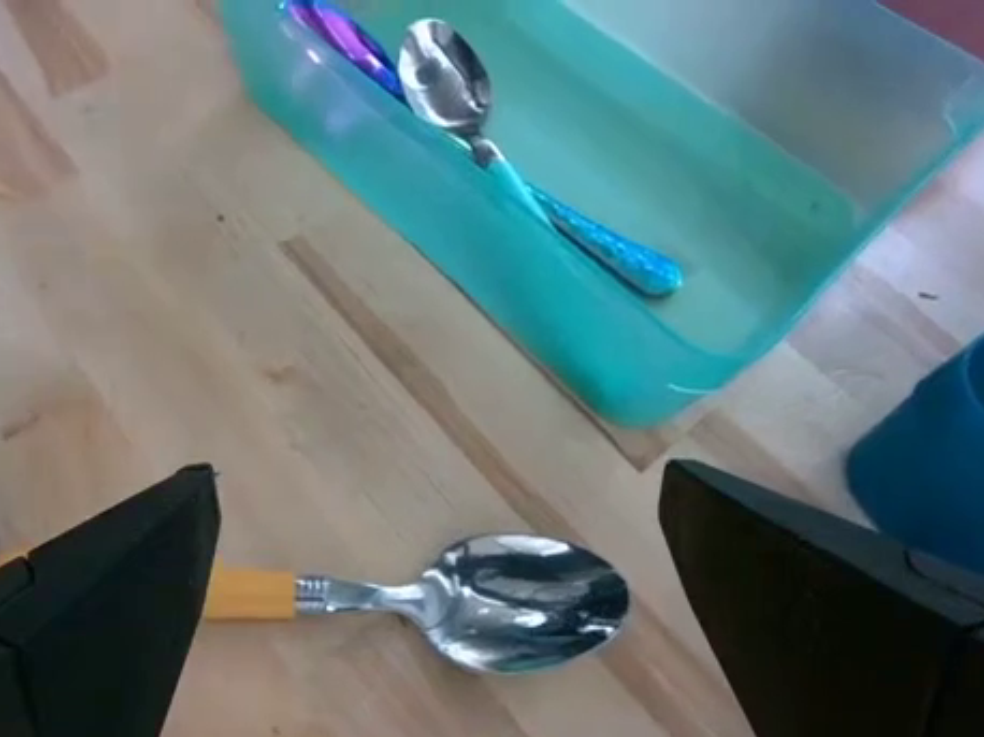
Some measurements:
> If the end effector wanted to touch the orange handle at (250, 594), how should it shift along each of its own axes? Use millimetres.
Left by 53mm, down by 76mm, forward by 77mm
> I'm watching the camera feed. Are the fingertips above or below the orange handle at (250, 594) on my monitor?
Above
